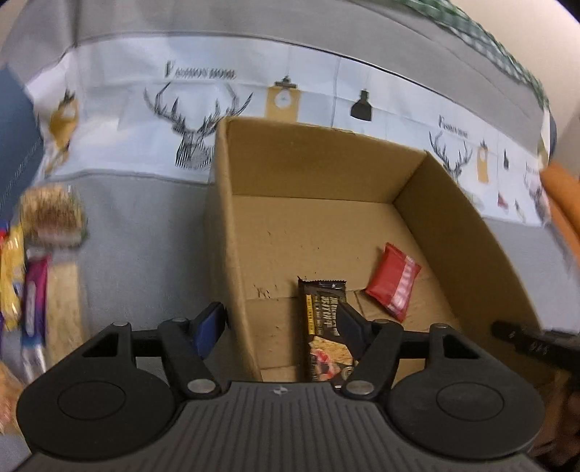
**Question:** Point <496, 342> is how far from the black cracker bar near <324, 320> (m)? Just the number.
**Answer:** 0.219

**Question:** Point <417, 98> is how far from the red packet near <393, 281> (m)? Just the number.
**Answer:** 0.471

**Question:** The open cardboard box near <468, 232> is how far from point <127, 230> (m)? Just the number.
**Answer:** 0.406

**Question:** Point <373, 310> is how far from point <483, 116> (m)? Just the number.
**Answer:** 0.733

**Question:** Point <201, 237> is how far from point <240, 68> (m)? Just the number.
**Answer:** 0.315

